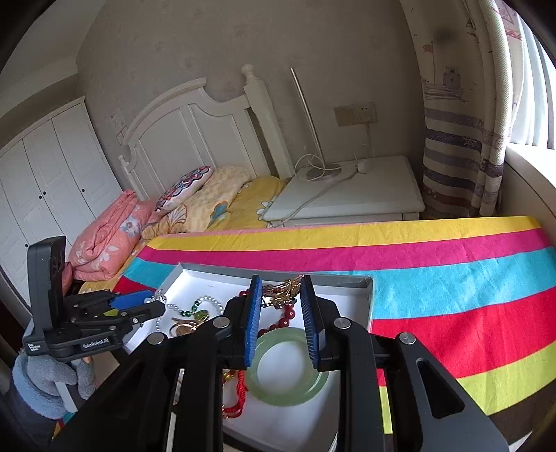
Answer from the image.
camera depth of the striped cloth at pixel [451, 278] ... 17 centimetres
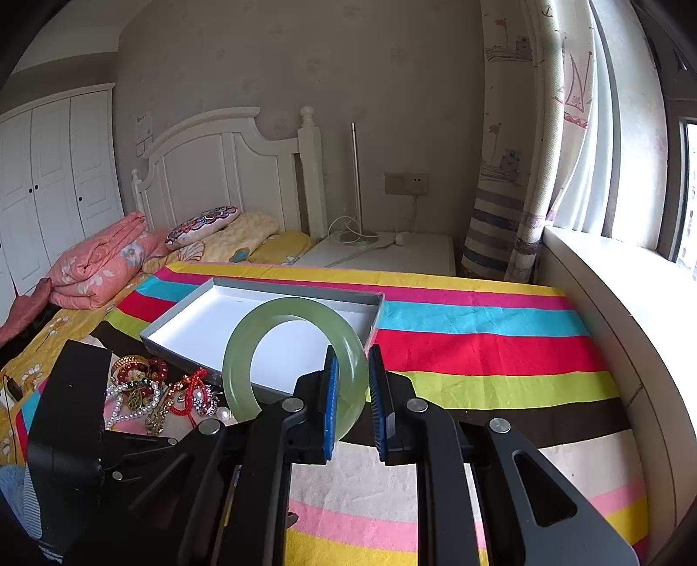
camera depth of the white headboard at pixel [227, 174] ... 117 centimetres
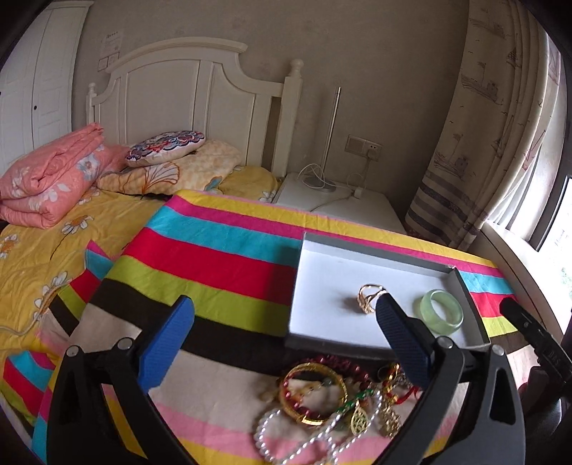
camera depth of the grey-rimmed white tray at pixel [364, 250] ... 32 centimetres
